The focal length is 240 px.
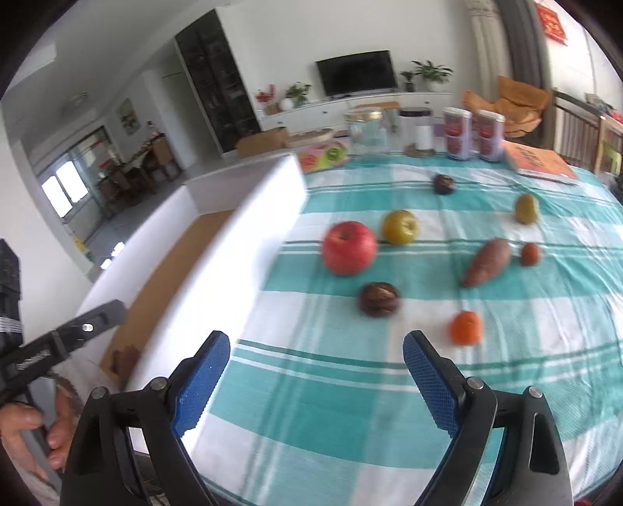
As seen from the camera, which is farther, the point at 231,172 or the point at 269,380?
the point at 231,172

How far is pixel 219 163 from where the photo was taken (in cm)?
297.2

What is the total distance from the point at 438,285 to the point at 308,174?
392mm

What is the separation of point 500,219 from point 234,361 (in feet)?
1.325

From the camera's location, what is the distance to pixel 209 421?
7.48 inches

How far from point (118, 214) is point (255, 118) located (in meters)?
3.258

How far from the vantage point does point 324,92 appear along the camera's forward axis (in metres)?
2.294

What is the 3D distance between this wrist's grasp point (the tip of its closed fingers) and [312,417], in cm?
10.4

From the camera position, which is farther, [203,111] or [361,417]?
[203,111]

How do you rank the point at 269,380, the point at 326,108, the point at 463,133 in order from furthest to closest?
the point at 326,108
the point at 463,133
the point at 269,380

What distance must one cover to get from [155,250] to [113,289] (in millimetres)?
132

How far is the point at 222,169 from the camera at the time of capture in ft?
1.456

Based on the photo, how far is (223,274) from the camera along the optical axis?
24.6 centimetres

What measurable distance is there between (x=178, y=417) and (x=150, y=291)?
40.2cm

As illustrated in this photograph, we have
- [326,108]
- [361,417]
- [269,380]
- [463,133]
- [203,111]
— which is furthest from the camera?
[203,111]

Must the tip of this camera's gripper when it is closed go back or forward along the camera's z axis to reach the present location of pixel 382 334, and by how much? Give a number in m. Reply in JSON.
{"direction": "forward", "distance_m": 0.089}

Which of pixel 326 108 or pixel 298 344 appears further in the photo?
pixel 326 108

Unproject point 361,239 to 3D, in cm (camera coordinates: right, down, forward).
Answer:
(4.9, -3.0, 25.2)

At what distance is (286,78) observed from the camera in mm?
2236

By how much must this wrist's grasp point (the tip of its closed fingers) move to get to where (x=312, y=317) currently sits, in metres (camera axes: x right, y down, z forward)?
(-0.004, 0.017, 0.124)

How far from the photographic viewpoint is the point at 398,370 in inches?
7.40

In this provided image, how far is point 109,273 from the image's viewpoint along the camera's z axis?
32.3 centimetres

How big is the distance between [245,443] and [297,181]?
1.313 ft

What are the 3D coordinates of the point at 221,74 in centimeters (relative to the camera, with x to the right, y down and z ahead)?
(-122.6, -251.9, 219.0)

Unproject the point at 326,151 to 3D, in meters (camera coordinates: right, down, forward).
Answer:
(0.027, -0.271, 0.515)

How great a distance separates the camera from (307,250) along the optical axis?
333 millimetres

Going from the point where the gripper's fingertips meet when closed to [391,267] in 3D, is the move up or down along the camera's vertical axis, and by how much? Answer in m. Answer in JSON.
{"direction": "up", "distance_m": 0.037}
